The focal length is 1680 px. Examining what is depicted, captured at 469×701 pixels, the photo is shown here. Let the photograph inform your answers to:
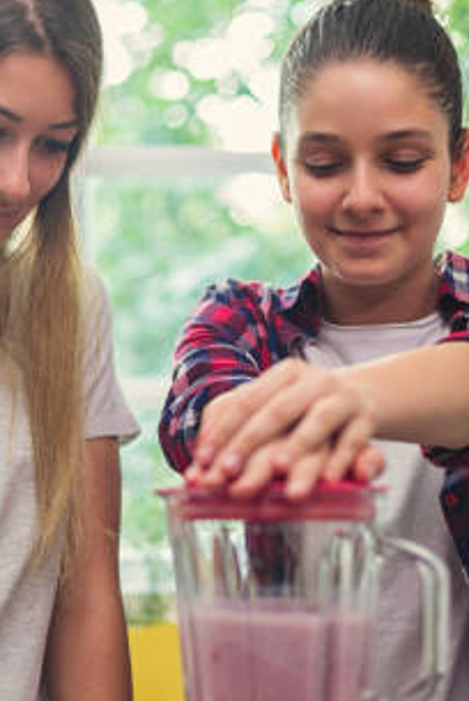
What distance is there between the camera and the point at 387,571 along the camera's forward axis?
1309 millimetres

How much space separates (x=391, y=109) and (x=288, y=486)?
21.0 inches

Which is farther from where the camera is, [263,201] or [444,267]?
[263,201]

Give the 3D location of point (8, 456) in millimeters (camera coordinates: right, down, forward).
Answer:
(-179, 83, 1320)

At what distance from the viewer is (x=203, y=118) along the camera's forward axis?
2.45 metres

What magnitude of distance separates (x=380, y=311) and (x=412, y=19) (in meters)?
0.24

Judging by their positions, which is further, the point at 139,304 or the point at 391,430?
the point at 139,304

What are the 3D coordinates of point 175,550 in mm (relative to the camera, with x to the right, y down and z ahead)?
(-32, 110, 920)

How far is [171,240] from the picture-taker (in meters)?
2.45

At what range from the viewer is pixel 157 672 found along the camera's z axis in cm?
224

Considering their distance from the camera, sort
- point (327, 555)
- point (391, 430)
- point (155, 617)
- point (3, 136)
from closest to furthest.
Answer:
point (327, 555)
point (391, 430)
point (3, 136)
point (155, 617)

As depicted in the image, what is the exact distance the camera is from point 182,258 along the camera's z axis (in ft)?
8.06

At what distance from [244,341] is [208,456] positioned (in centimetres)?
51

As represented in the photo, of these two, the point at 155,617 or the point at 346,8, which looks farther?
the point at 155,617

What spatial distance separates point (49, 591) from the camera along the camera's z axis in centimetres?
133

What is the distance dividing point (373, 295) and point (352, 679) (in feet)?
1.88

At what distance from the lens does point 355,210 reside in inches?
50.6

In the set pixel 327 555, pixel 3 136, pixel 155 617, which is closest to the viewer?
pixel 327 555

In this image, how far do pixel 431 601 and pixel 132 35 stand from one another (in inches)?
66.8

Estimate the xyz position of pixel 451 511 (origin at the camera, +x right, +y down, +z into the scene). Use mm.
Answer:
(167, 124, 1296)

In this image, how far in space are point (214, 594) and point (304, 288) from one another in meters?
0.55

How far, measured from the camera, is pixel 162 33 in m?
2.45

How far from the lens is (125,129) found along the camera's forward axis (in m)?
2.45
